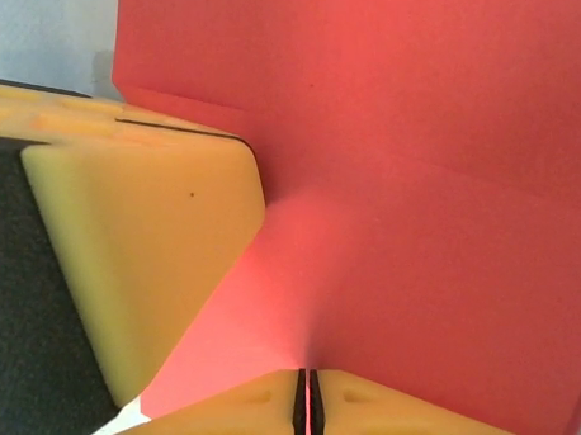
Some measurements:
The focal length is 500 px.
Q: Distance, please: fingertips to the red sheet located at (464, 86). In cm, please. Tell me briefly.
A: My estimate: 6.1 centimetres.
